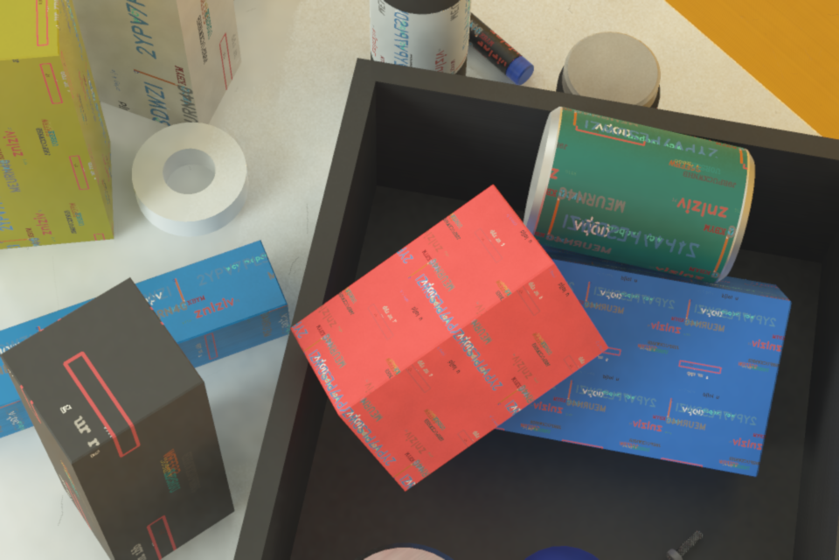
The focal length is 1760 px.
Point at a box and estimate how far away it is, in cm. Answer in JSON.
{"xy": [447, 339], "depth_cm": 83.5}
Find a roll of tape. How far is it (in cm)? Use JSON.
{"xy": [178, 154], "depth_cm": 107.3}
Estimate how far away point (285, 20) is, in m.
1.136
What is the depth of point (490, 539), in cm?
98.0
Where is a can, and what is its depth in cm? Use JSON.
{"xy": [640, 195], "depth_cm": 90.6}
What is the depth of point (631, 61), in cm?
100.9
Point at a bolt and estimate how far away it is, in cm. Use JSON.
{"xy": [683, 547], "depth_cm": 97.2}
